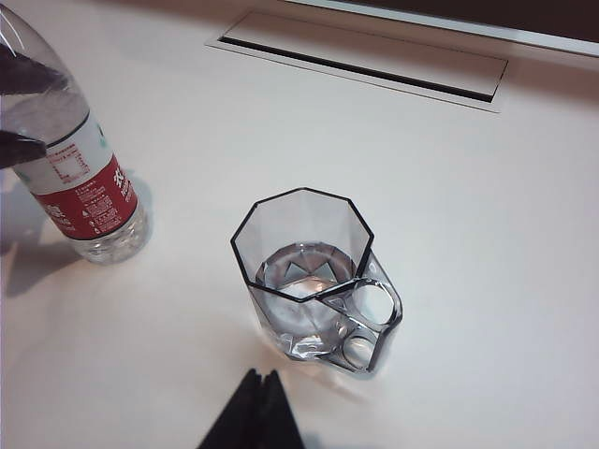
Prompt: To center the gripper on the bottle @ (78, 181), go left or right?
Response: Left

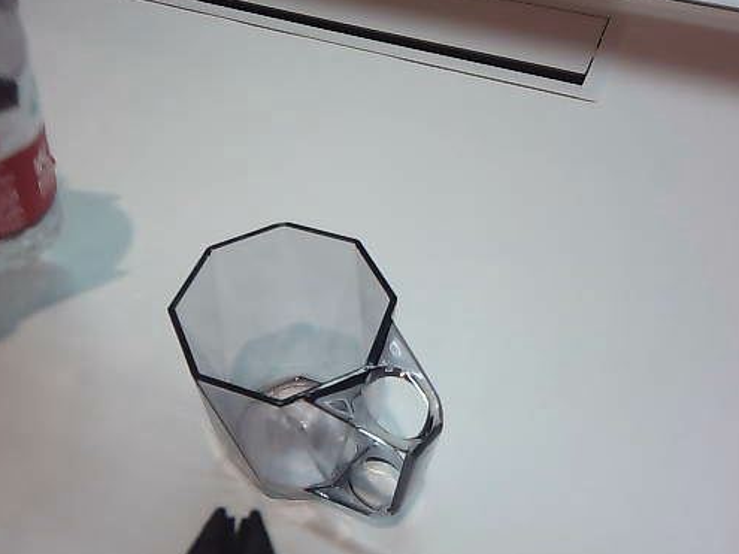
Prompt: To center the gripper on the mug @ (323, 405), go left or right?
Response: Right

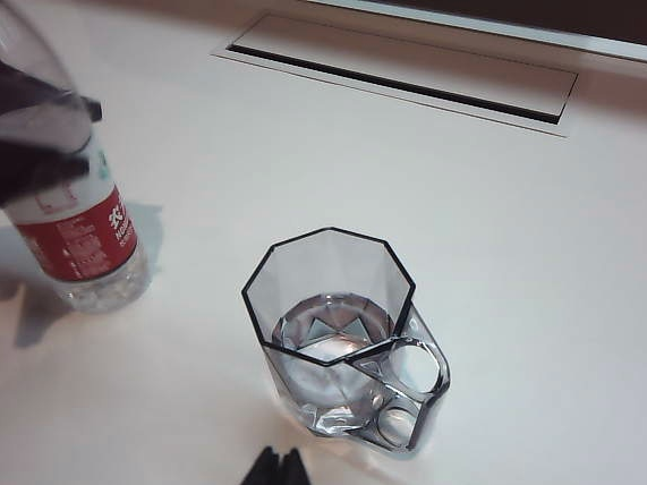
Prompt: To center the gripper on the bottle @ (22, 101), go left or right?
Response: Left

